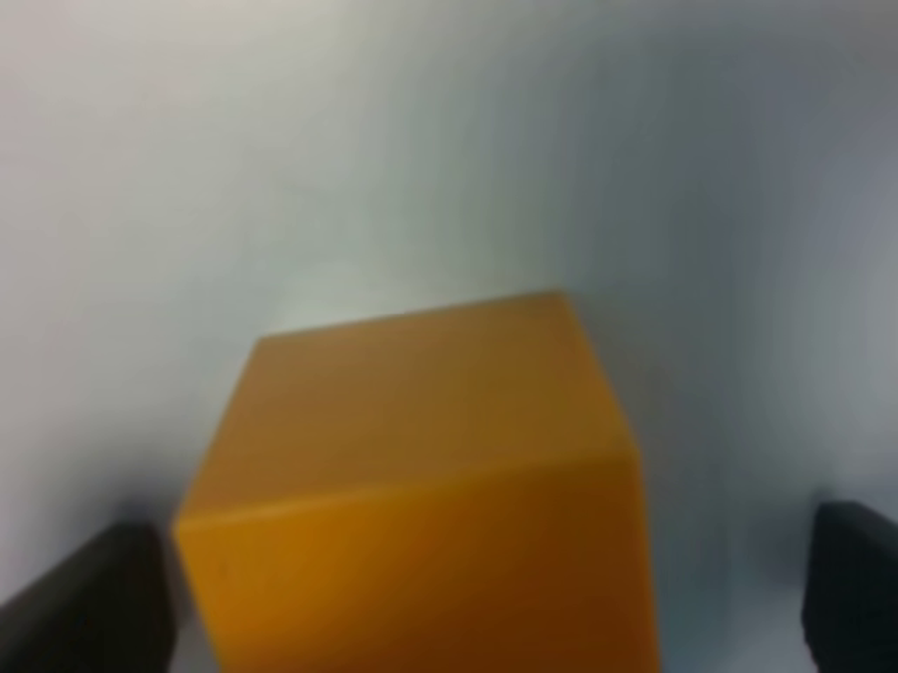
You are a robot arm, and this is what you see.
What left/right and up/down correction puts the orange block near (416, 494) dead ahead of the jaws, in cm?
Left 0.7 cm; up 2.9 cm

